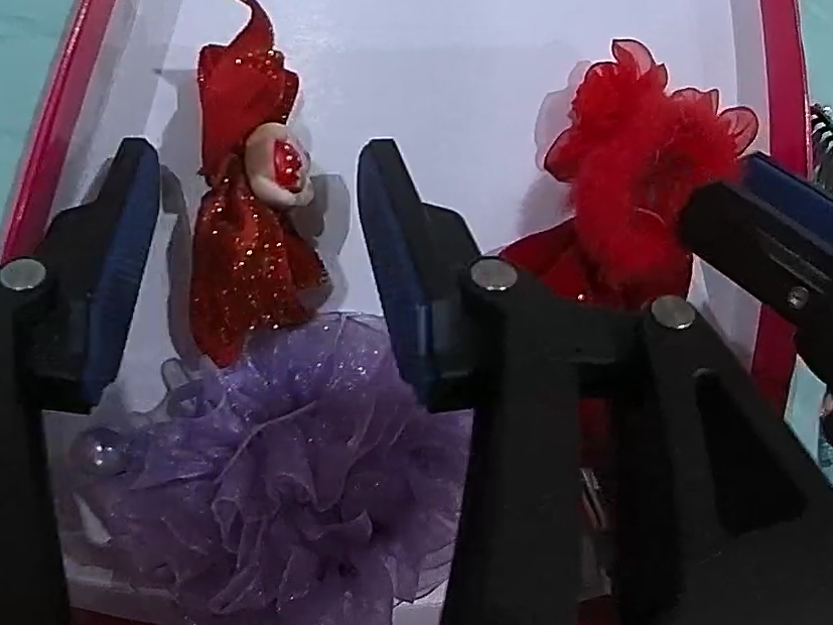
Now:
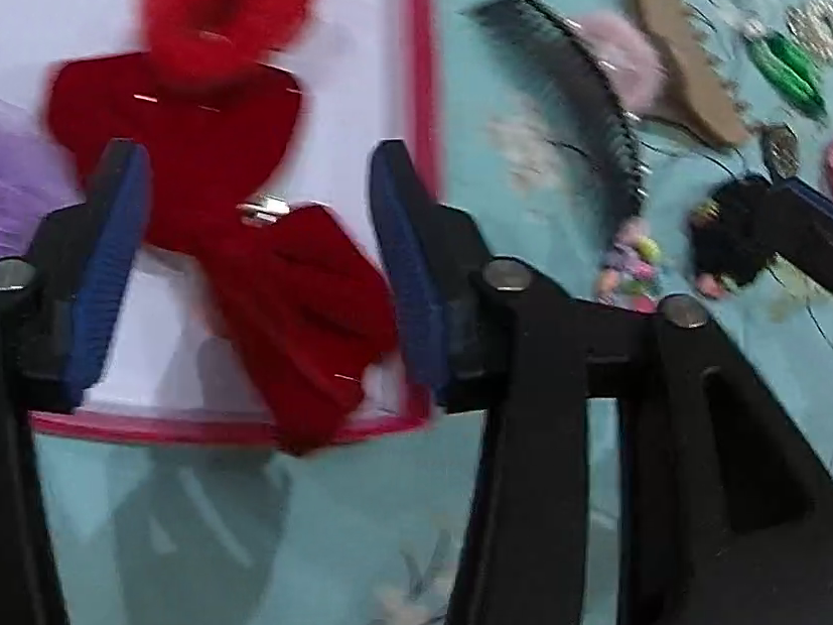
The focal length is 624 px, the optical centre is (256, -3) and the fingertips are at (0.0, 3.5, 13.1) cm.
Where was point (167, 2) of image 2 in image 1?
[604, 170]
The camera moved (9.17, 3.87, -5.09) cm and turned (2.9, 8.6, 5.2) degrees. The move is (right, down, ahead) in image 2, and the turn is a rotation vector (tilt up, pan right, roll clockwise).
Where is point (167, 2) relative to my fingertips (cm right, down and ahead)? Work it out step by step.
In image 1: (604, 170)
Lens distortion: too large to triangulate
Depth by eye: about 17.9 cm
Right of the camera = (x - centre x) * depth / focal length = (167 - 256) * 17.9 / 624 = -2.6 cm
Down from the camera = (y - centre y) * depth / focal length = (2 - (-3)) * 17.9 / 624 = 0.1 cm
Offset = (right, down, depth) - fingertips = (-2.6, 0.1, 17.9) - (0.0, 3.5, 13.1) = (-2.6, -3.4, 4.8) cm
Would the fingertips close on that exact spot? no
